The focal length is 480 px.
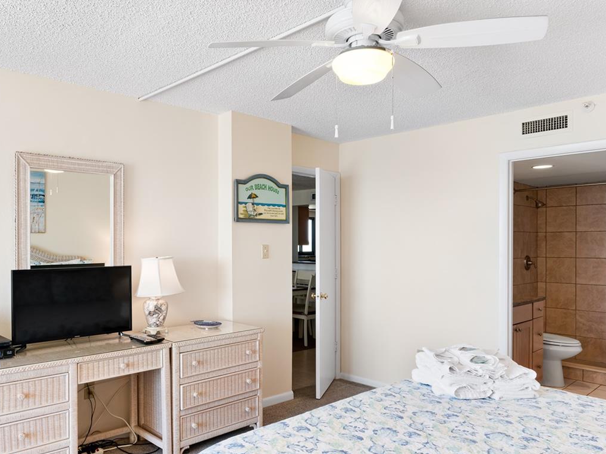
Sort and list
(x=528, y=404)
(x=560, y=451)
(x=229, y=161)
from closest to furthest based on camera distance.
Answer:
(x=560, y=451), (x=528, y=404), (x=229, y=161)

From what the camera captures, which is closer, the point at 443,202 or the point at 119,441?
the point at 119,441

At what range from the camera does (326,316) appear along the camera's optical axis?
442cm

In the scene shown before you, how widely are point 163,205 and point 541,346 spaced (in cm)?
412

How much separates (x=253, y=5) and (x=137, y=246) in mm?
1893

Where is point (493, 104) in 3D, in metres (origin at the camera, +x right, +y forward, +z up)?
(1.40, 3.83, 0.91)

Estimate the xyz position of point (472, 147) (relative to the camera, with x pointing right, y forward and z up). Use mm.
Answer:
(1392, 4260, 660)

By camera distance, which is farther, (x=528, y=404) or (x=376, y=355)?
(x=376, y=355)

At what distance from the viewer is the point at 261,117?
3.97m

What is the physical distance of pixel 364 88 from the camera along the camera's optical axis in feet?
10.7

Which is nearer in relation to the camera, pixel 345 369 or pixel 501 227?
pixel 501 227

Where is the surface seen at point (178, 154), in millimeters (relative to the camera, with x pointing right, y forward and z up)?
(-969, 3614, 561)

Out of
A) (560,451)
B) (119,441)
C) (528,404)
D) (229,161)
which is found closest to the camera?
(560,451)

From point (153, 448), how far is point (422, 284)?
2713 millimetres

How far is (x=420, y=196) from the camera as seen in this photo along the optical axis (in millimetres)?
4549

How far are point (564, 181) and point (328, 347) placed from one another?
11.2 ft

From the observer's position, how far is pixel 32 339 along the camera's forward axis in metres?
2.50

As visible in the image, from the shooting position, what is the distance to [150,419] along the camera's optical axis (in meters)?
3.12

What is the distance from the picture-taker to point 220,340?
318cm

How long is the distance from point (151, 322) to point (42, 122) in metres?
1.47

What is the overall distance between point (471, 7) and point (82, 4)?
1.70 metres

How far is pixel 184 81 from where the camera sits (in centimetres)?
302

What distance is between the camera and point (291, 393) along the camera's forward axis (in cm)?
421
